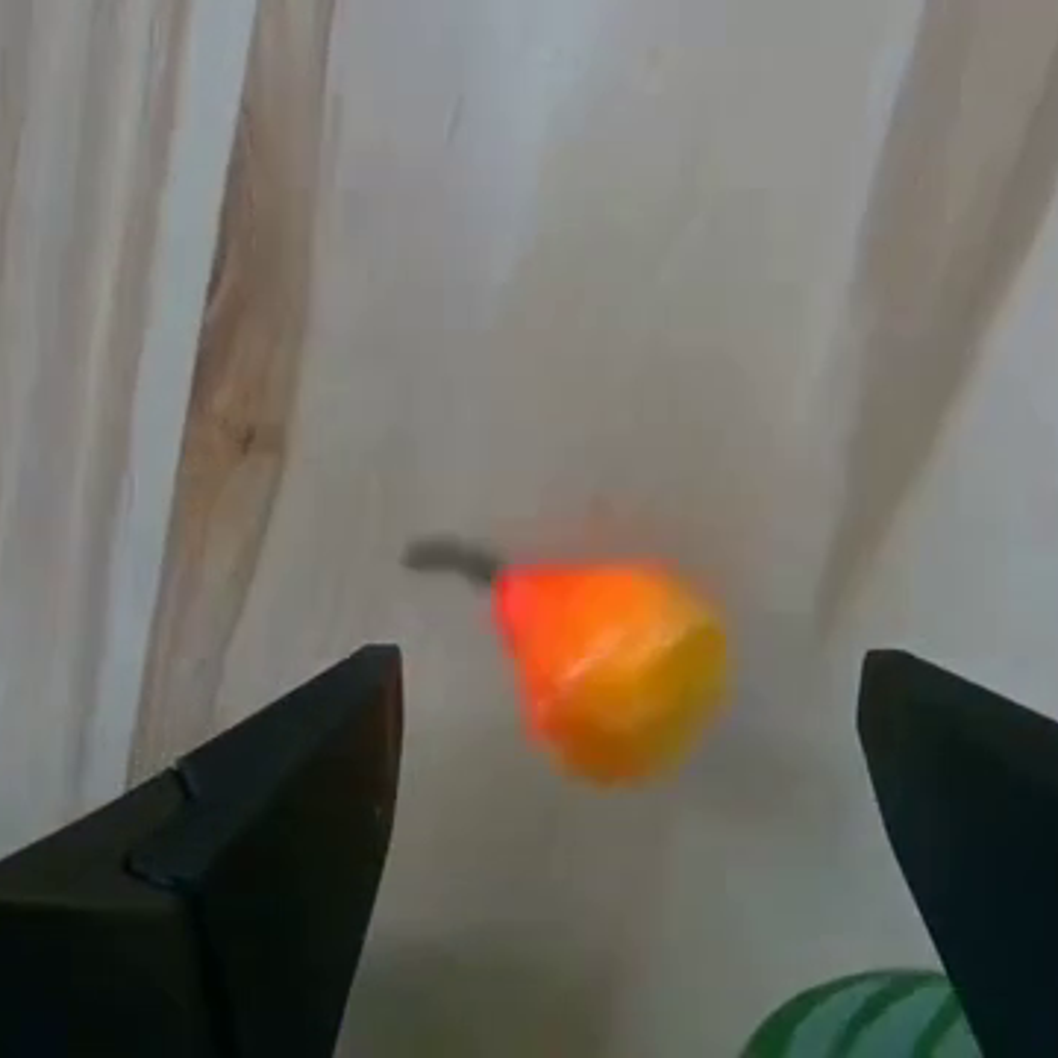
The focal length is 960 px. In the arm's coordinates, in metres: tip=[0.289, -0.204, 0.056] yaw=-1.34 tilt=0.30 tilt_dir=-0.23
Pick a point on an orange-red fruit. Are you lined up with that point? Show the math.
Orange-red fruit: at (609, 662)
Going straight down, the gripper lands at: (604, 671)
Offset right in the picture: about 0.001 m
Offset up in the picture: about 0.002 m
Picture right, in the arm's axes = (cos(yaw), sin(yaw)) = (cos(-1.34), sin(-1.34)) = (0.229, -0.973)
Picture up, in the arm's axes = (-sin(yaw), cos(yaw)) = (0.973, 0.229)
Move = offset right * picture right + offset up * picture up = 0.001 * (0.229, -0.973) + 0.002 * (0.973, 0.229) = (0.002, -0.001) m
New position = tip + move = (0.289, -0.204) + (0.002, -0.001) = (0.291, -0.205) m
Distance to move = sqrt(0.002^2 + (-0.001)^2) = 0.002 m
Lined up (within 0.02 m)? 0.002 < 0.02, so yes
